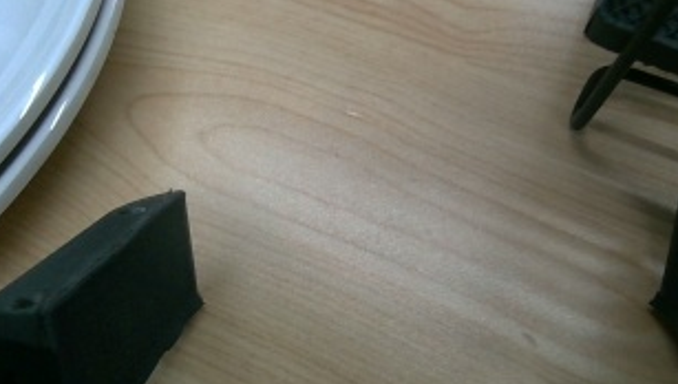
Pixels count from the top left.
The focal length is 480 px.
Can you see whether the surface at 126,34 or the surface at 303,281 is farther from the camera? surface at 126,34
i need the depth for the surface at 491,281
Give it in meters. 0.096
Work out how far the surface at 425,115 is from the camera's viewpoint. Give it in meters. 0.114
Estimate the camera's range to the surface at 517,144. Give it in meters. 0.108
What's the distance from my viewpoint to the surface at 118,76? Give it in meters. 0.127
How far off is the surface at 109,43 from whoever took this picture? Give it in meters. 0.110
